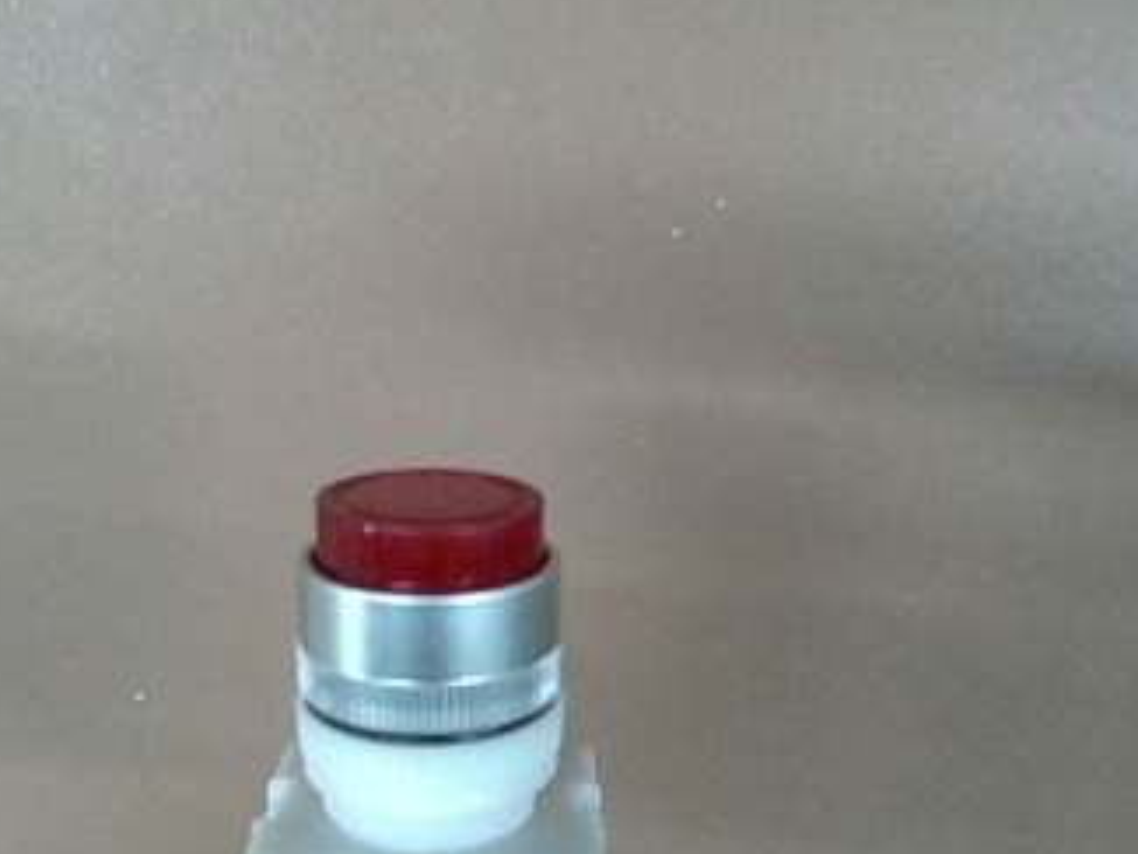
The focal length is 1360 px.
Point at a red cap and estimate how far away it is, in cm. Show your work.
Position in the image: (400, 530)
Edges: (320, 532), (540, 532)
Size in the image = 540 - 320 = 220 px
True size: about 2.2 cm
Depth = focal length * true size / size in the image = 1360 * 2.2 / 220 = 13.6 cm
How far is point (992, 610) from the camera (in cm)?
26.9
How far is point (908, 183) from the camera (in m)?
0.248
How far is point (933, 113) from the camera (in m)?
0.245
